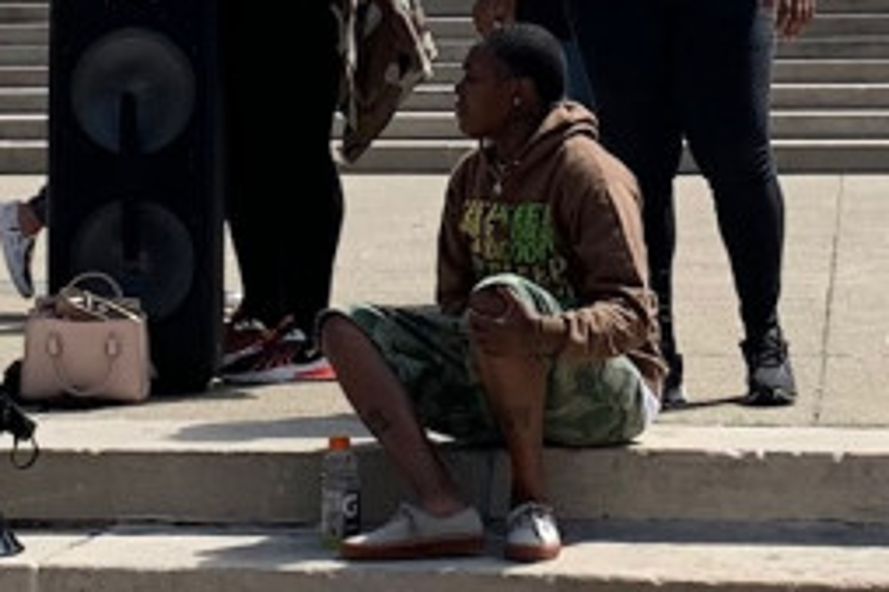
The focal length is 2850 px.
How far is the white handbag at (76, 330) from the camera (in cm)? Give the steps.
Opposite edges: (18, 361), (151, 361)
Physical size ≈ 27.9 cm
Size in pixels = 151 - 18 = 133 px
Depth = focal length · physical size / size in pixels = 2850 · 27.9 / 133 = 597.9 cm
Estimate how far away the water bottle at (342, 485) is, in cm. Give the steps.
Opposite edges: (340, 435), (340, 546)
Physical size ≈ 20.2 cm
Size in pixels = 546 - 435 = 111 px
Depth = focal length · physical size / size in pixels = 2850 · 20.2 / 111 = 518.6 cm
